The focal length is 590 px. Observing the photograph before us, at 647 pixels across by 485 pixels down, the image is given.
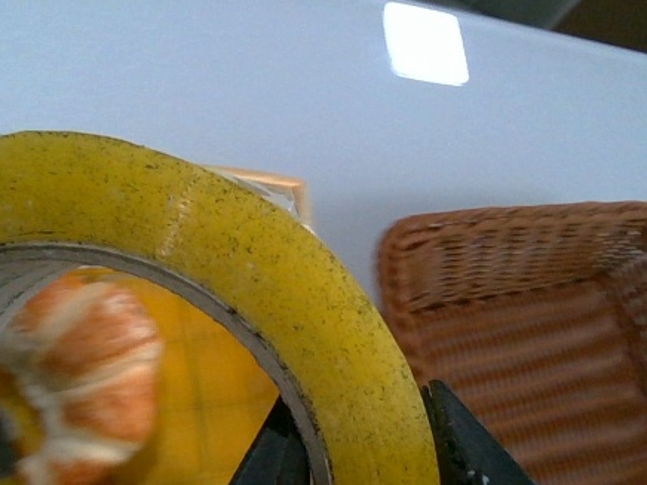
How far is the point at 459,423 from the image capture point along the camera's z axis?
3.38 inches

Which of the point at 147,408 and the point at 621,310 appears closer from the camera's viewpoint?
the point at 147,408

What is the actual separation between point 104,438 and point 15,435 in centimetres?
3.8

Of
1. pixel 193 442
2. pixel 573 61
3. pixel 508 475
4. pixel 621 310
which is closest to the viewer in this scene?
pixel 508 475

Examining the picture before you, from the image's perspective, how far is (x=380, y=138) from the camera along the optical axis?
43.5cm

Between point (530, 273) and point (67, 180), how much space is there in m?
0.354

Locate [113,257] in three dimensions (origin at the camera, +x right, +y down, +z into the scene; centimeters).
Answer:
(-2.8, 0.2, 7.8)

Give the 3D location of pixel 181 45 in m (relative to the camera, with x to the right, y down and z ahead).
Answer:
(-0.097, -0.134, 0.407)

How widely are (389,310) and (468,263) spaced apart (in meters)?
0.074

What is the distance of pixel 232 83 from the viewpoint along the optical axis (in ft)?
1.333

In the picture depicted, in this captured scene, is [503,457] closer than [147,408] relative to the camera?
Yes

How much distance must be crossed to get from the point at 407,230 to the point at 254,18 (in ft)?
0.739

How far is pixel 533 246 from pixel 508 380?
0.085 meters

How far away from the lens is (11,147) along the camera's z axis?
77 mm

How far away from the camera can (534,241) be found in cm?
35.6

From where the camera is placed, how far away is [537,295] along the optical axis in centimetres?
40.8

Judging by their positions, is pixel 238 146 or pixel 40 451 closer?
pixel 40 451

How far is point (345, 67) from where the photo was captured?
1.498 feet

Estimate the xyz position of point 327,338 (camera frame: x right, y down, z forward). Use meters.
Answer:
(0.000, 0.013, 0.079)

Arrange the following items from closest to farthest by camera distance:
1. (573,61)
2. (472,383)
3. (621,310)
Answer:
(472,383) < (621,310) < (573,61)

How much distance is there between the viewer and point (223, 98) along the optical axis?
0.397m

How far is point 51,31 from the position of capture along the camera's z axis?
0.373 m
